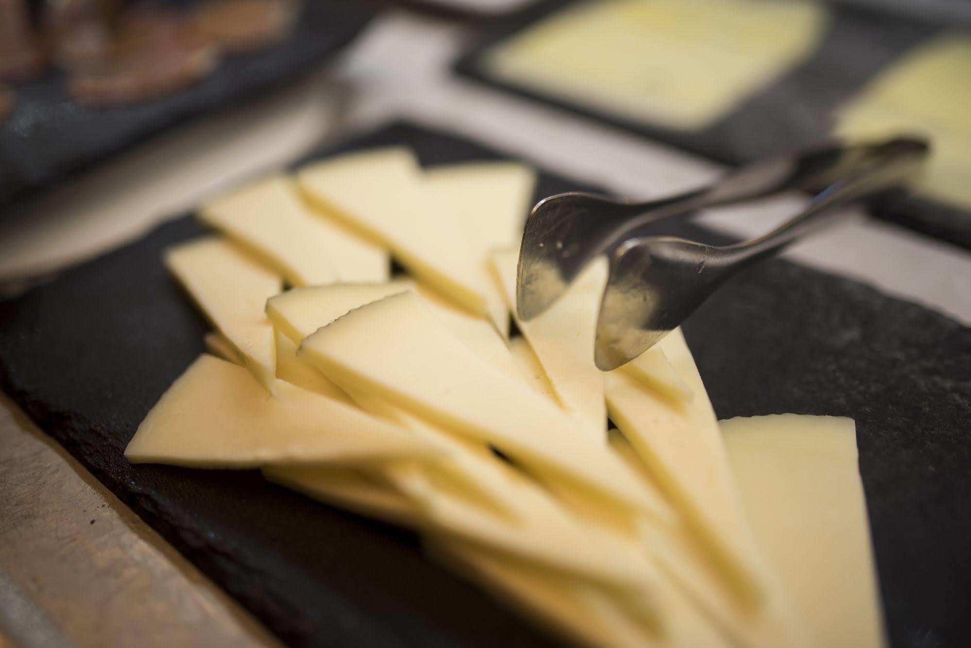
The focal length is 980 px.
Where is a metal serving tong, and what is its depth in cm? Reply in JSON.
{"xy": [679, 260], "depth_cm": 25.2}
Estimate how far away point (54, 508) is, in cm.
26.0
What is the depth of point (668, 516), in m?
0.22
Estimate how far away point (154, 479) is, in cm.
25.5
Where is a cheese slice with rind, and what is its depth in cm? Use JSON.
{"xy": [463, 394], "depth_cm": 23.5}
